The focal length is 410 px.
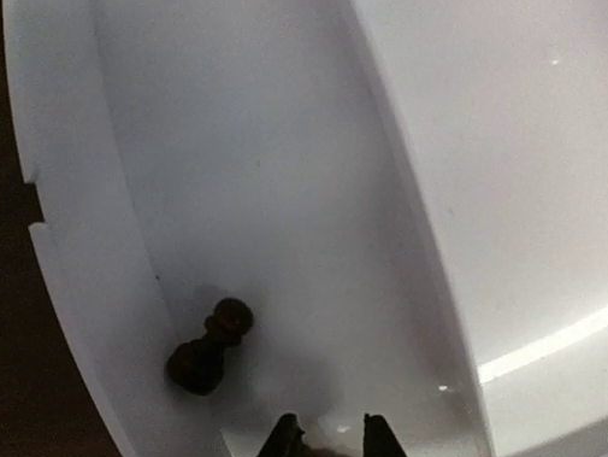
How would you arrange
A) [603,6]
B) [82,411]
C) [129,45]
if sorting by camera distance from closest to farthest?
[603,6] < [129,45] < [82,411]

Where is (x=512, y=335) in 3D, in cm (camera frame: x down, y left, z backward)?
(3.0, -5.7, -9.9)

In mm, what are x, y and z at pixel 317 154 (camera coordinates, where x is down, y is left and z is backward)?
(-19, -3, -105)

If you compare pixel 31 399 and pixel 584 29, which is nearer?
pixel 584 29

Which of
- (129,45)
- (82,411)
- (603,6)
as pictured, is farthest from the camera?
(82,411)

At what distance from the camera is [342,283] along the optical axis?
10.7 centimetres

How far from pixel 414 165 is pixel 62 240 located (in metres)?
0.088

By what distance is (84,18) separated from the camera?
0.109 metres

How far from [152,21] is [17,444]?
19.9 centimetres

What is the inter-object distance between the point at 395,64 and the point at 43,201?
93 millimetres

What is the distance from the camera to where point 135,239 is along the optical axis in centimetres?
11.2

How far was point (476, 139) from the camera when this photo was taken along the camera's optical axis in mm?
96

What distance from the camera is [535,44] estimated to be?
0.090 metres

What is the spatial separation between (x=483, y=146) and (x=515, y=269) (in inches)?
1.34

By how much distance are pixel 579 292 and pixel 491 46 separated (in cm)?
7.2

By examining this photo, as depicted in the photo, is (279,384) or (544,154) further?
(279,384)

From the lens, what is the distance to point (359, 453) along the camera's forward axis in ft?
0.365

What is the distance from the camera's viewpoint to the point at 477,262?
99mm

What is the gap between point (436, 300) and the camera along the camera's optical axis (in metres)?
0.103

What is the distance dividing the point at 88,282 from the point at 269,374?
57mm

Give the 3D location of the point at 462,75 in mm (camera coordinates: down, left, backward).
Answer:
(-40, -41, -95)

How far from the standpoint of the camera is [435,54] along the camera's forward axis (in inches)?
3.78

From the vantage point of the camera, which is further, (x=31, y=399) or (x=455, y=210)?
(x=31, y=399)
